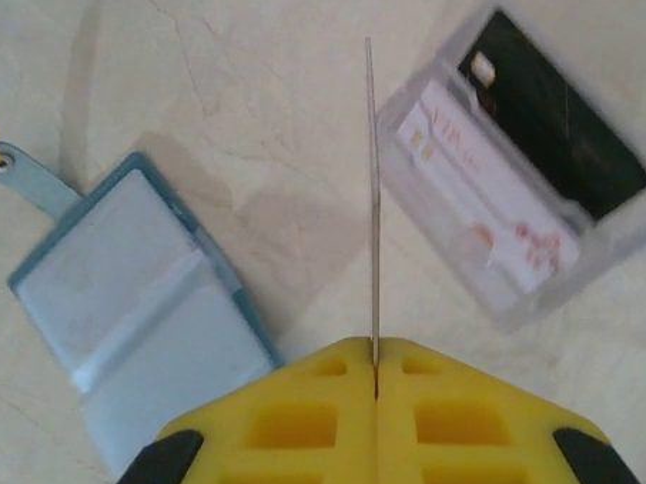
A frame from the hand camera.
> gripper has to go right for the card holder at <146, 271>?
no
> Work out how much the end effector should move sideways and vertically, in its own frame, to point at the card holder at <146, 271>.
113 millimeters to the left, then 102 millimeters down
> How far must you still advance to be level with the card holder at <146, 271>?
roughly 158 millimeters
